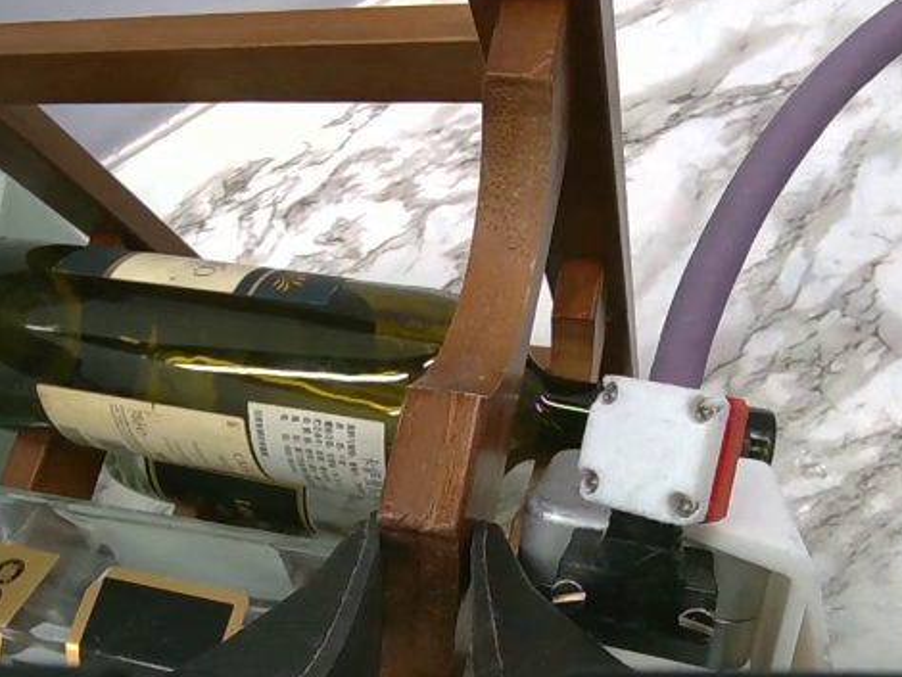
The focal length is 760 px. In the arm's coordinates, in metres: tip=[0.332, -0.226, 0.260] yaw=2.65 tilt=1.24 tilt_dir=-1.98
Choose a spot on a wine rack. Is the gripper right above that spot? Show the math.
Wine rack: pixel (507, 263)
Spot straight below the gripper: (430, 539)
Gap right in the picture ≈ 0.017 m
Gap up in the picture ≈ 0.059 m
Picture right, in the arm's axes = (cos(yaw), sin(yaw)) = (cos(2.65), sin(2.65)) = (-0.882, 0.472)
Picture up, in the arm's axes = (-sin(yaw), cos(yaw)) = (-0.472, -0.882)
Move = gap right × picture right + gap up × picture up = 0.017 × (-0.882, 0.472) + 0.059 × (-0.472, -0.882) = (-0.043, -0.044) m
Target = tip + move = (0.332, -0.226) + (-0.043, -0.044) = (0.289, -0.270) m
Distance to move = √((-0.043)² + (-0.044)²) = 0.062 m
Lined up (within 0.02 m)? 0.062 ≥ 0.02, so no
